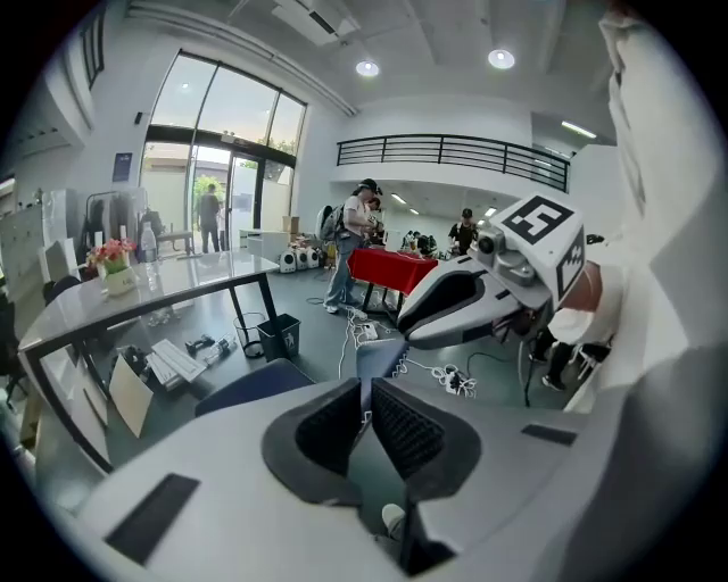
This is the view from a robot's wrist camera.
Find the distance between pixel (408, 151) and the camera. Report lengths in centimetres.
From the viewpoint of this photo, pixel (408, 151) is 364cm away.
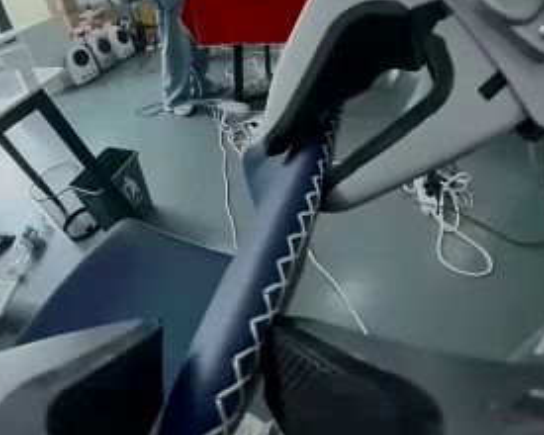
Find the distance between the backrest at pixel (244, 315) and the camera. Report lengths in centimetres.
From the viewpoint of this photo, the backrest at pixel (244, 315) is 10cm away.
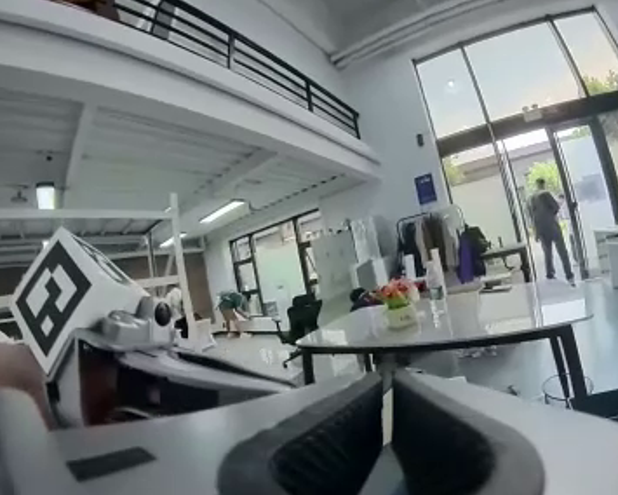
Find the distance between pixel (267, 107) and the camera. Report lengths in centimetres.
From the viewpoint of this photo, pixel (267, 107) is 250cm away.
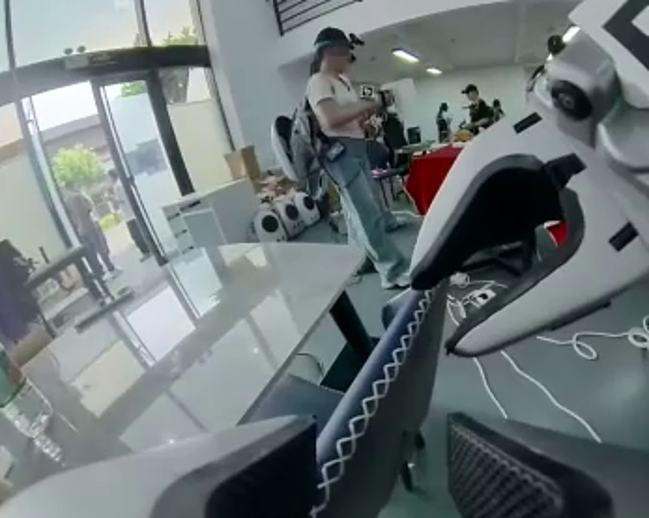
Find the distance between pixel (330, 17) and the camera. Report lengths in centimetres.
From the viewpoint of this photo, pixel (330, 17) is 368cm away.
